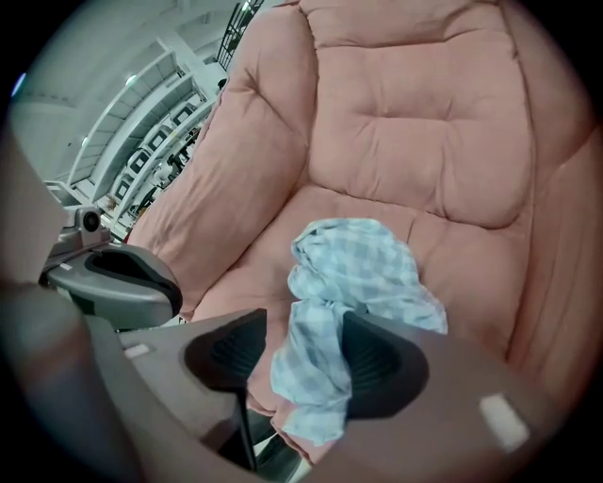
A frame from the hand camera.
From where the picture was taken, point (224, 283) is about 216 mm away.
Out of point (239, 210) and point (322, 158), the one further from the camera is point (322, 158).
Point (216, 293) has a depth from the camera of 211 mm.
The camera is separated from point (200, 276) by 199 mm.
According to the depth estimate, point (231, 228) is 206 mm from the camera.
